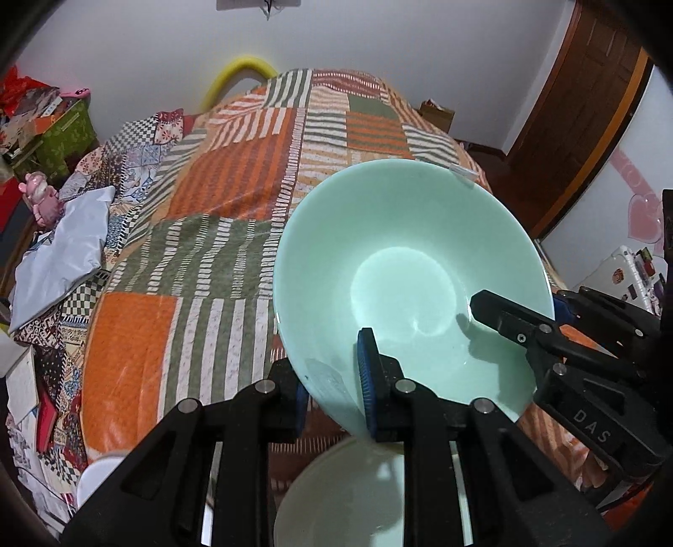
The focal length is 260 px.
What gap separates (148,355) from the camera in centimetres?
19.2

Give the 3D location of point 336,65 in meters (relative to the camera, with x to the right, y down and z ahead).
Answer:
(-0.005, -1.142, 1.096)

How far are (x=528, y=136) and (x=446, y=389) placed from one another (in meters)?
2.38

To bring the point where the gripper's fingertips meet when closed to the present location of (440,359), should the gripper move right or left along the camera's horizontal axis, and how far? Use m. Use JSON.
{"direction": "right", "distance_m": 0.060}

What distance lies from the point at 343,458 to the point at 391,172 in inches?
7.52

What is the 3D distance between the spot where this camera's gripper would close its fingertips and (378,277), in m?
0.04

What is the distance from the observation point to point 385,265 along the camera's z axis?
0.505 feet

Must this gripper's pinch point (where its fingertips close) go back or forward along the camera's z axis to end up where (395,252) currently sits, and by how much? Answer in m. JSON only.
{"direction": "forward", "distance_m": 0.027}

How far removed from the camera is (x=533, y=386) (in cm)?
9.4

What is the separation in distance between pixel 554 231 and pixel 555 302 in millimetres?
1433

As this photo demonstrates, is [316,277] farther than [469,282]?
No

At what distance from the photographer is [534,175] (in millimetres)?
1540

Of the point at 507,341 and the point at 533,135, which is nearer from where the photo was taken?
the point at 507,341

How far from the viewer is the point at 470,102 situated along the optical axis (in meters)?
1.40

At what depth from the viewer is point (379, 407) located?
0.235 ft

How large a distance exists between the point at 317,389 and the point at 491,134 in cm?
242.1

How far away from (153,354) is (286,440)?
0.681 feet

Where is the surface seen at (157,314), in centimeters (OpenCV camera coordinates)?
(-18.5, 4.4, 21.7)

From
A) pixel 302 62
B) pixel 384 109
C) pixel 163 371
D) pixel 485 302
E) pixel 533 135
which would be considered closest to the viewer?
pixel 485 302

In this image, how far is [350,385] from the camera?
0.10m

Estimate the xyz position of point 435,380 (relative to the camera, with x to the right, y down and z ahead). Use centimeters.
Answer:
(5.5, 6.0, 12.8)

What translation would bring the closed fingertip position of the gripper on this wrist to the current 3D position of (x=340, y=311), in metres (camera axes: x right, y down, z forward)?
(0.002, -0.014, 0.002)

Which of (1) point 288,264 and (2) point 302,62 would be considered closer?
(1) point 288,264

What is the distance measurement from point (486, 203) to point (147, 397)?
312 millimetres

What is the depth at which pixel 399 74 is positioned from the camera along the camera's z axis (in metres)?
1.19

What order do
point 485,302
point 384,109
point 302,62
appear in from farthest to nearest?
point 302,62 > point 384,109 > point 485,302

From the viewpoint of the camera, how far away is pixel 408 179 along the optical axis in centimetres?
14.2
